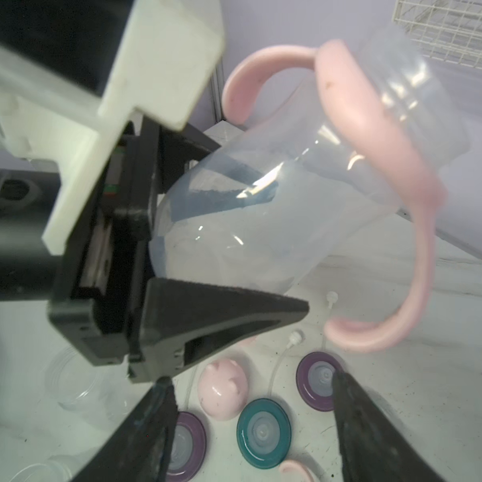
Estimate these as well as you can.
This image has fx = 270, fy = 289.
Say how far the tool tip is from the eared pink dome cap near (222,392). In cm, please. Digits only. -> 27.5
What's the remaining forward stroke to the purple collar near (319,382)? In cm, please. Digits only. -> 18.0
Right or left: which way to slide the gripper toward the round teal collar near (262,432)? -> right
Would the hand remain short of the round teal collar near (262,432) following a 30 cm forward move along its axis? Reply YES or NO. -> NO
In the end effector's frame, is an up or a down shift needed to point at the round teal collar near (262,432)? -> down
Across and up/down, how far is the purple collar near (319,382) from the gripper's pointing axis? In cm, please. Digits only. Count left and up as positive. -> [-8.9, -23.9]
